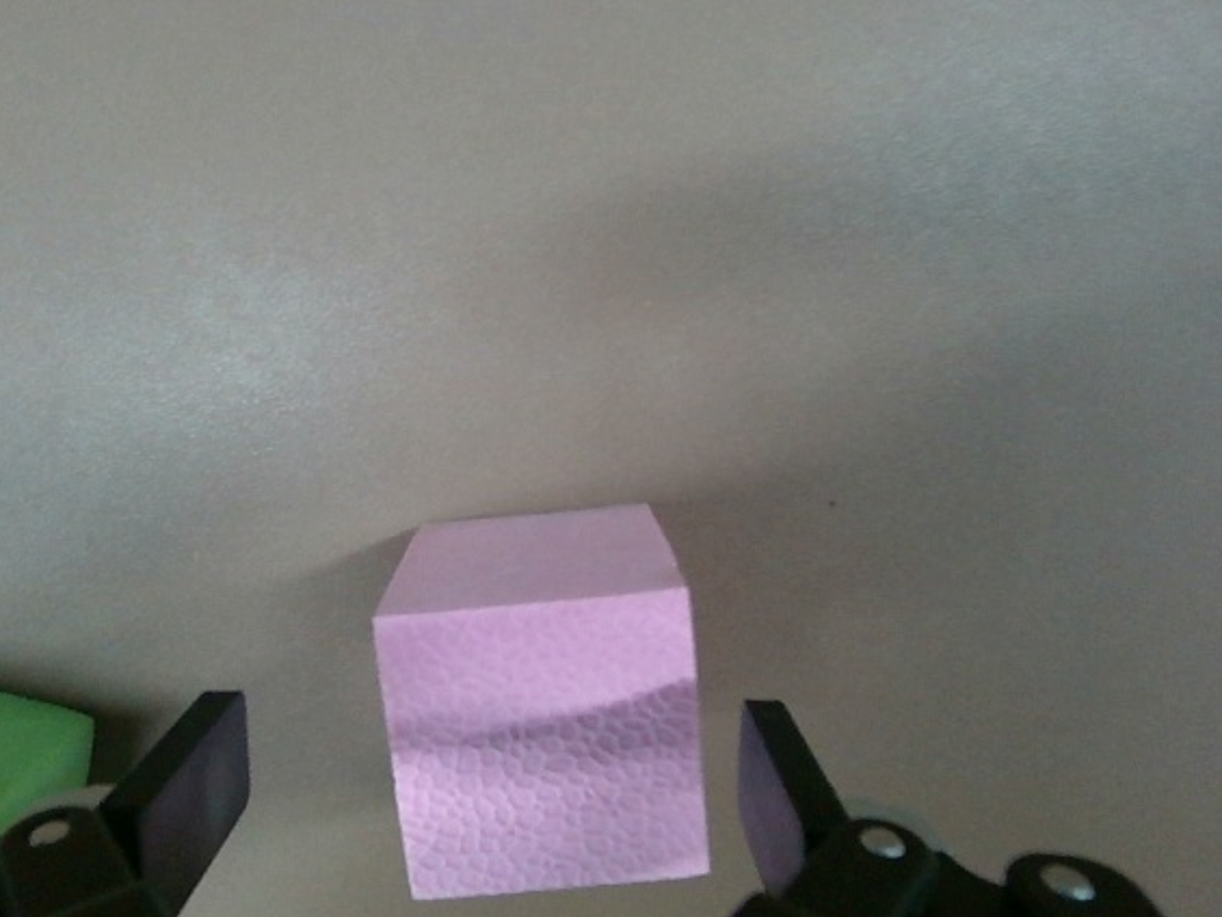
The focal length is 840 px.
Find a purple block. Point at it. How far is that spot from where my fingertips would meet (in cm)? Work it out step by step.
Where the fingertips would meet: pixel (494, 741), depth ≈ 16.4 cm
Purple block: pixel (533, 636), depth ≈ 15.5 cm
Ahead = object depth - fingertip depth = 15.5 - 16.4 = -0.9 cm
Right of the fingertips ≈ 0.8 cm
Down from the fingertips ≈ -2.3 cm
Straight-line distance = sqrt(ahead^2 + right^2 + down^2) = sqrt((-0.9)^2 + 0.8^2 + (-2.3)^2) = 2.6 cm
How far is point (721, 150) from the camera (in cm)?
20.2
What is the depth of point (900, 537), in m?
0.216
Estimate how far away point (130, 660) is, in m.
0.224
